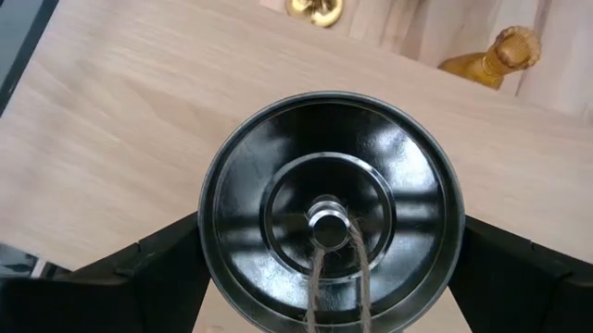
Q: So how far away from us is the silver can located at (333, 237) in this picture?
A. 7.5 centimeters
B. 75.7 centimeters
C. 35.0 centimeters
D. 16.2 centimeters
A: A.
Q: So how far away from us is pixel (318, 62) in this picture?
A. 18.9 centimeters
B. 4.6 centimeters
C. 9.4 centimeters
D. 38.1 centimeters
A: A.
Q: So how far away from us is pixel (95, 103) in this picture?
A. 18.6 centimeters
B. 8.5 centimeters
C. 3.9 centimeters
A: A.
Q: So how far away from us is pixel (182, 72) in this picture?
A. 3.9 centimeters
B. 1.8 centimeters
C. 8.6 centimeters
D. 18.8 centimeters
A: D.
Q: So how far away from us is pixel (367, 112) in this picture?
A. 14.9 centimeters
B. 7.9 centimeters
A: B.
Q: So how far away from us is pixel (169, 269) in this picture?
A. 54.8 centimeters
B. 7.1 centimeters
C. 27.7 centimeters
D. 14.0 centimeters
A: B.
